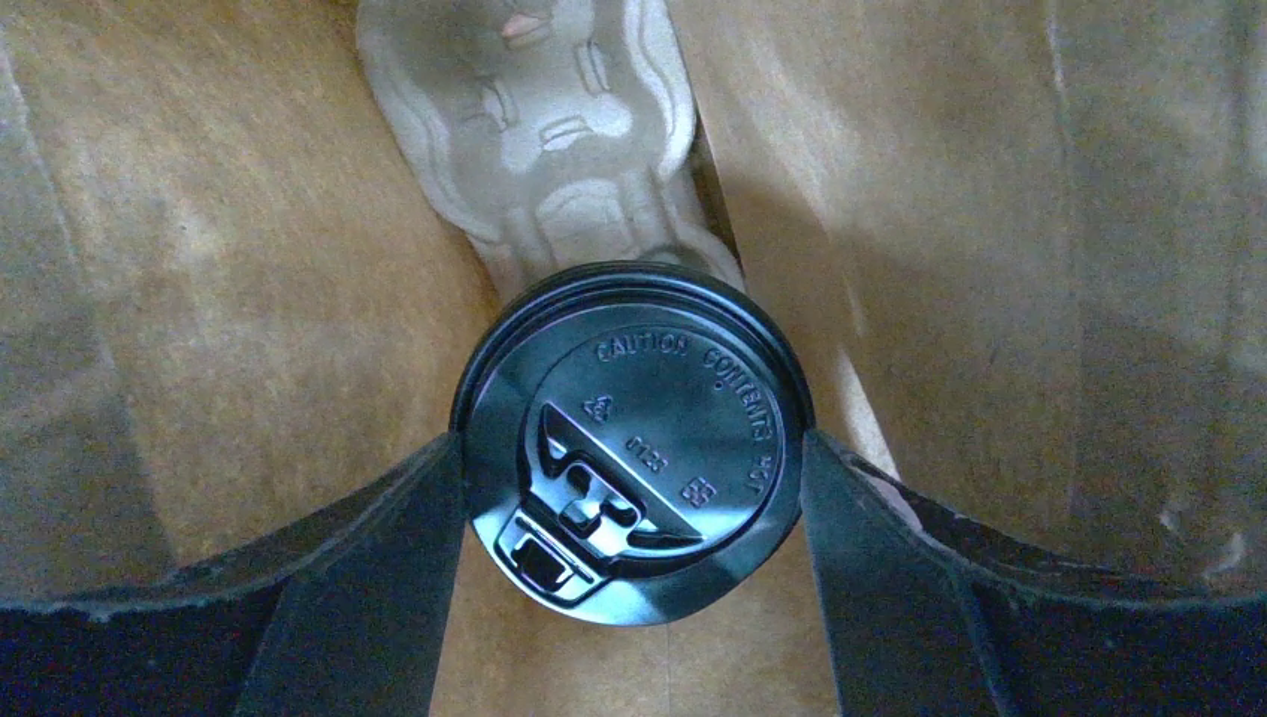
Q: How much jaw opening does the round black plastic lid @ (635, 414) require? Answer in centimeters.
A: About 7.1 cm
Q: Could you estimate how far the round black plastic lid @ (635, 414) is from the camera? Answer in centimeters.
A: About 13.8 cm
